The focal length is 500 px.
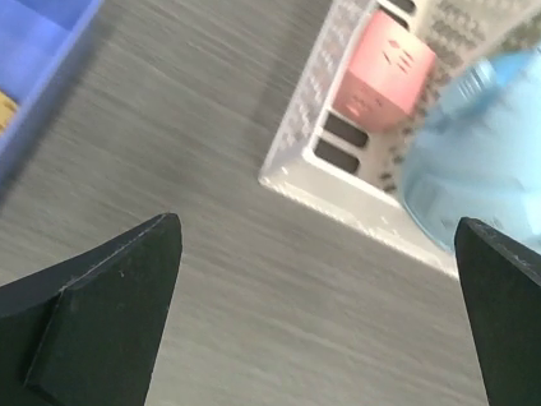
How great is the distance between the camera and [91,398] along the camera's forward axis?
0.101m

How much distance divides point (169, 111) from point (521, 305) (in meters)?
0.302

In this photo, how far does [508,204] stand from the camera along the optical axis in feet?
0.716

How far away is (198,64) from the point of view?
370 mm

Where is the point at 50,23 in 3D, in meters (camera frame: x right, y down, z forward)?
(-0.144, -0.118, 0.336)

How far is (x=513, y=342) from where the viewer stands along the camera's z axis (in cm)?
10.1

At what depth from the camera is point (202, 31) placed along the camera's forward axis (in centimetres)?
37.4

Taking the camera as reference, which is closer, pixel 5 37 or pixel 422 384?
pixel 5 37

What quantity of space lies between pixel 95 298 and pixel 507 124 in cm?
17.4

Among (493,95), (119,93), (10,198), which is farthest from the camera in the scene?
(119,93)

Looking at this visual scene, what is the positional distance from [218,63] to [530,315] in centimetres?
32.3

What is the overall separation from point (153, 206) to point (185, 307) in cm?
7.1

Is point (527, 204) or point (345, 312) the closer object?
point (527, 204)

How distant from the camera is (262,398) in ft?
1.170

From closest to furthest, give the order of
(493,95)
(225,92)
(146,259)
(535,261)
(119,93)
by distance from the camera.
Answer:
(535,261), (146,259), (493,95), (119,93), (225,92)

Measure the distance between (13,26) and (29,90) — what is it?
0.141ft

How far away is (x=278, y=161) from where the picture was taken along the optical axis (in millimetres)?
341

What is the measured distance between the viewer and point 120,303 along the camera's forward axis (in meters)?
0.113

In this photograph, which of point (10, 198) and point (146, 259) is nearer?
point (146, 259)

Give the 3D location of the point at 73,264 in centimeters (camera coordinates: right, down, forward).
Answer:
(-4.0, 1.2, 10.8)

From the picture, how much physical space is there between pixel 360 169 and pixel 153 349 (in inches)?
11.50

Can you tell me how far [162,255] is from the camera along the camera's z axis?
0.139 m

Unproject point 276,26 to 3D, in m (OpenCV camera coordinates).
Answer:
(0.005, -0.142, 0.395)
